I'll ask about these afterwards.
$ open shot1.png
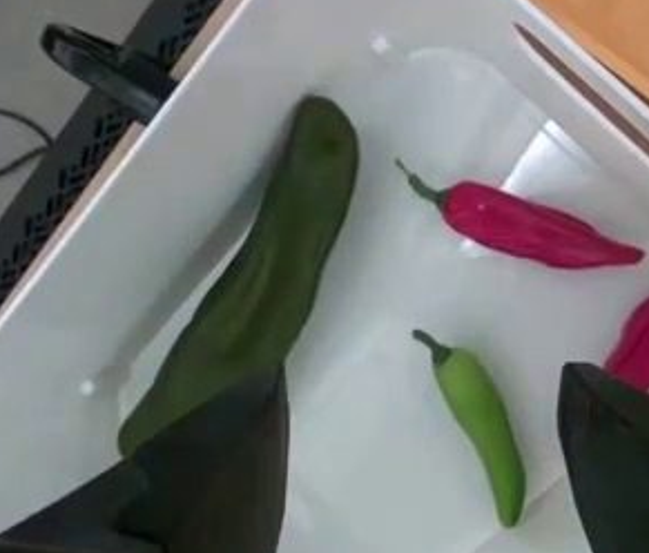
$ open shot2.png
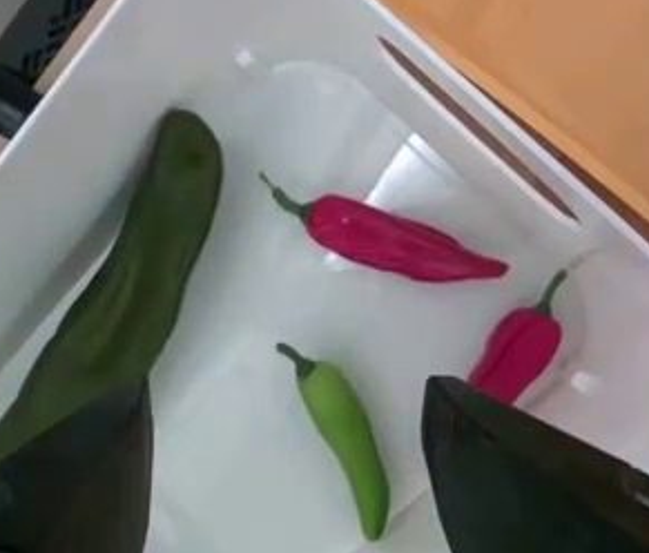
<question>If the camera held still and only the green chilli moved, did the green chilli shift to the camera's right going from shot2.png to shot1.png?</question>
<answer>yes</answer>
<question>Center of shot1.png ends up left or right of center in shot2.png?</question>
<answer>left</answer>
